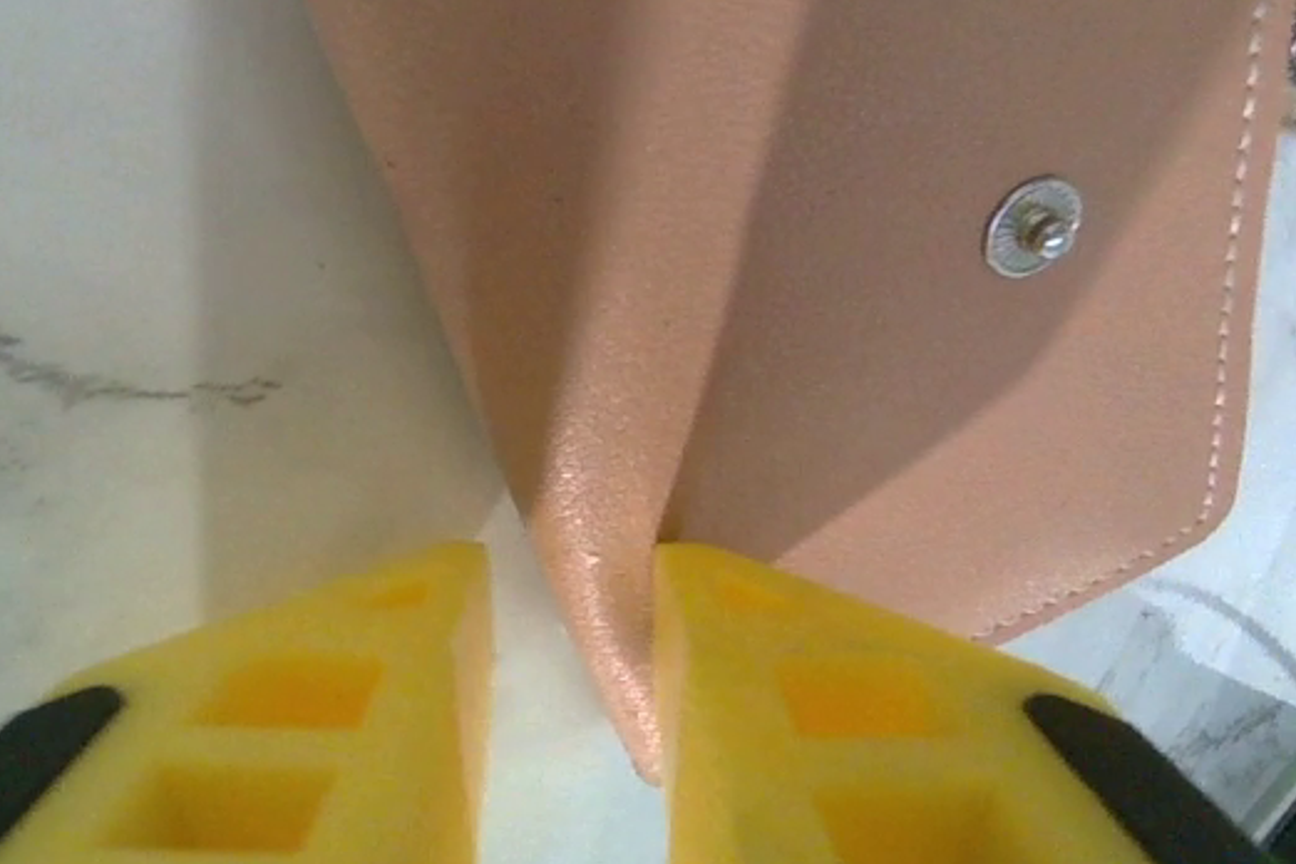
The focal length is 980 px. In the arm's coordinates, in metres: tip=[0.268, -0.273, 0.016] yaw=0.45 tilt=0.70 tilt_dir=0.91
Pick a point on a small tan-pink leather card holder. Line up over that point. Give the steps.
Small tan-pink leather card holder: at (842, 70)
Where the gripper would land: (572, 594)
Gap right in the picture ≈ 0.008 m
Gap up in the picture ≈ 0.051 m
Picture right, in the arm's axes = (cos(yaw), sin(yaw)) = (cos(0.45), sin(0.45)) = (0.900, 0.435)
Picture up, in the arm's axes = (-sin(yaw), cos(yaw)) = (-0.435, 0.900)
Move = gap right * picture right + gap up * picture up = 0.008 * (0.900, 0.435) + 0.051 * (-0.435, 0.900) = (-0.015, 0.049) m
Target = tip + move = (0.268, -0.273) + (-0.015, 0.049) = (0.253, -0.224) m
Distance to move = sqrt((-0.015)^2 + 0.049^2) = 0.051 m
Lined up before the move (within 0.02 m)? 0.051 >= 0.02, so no
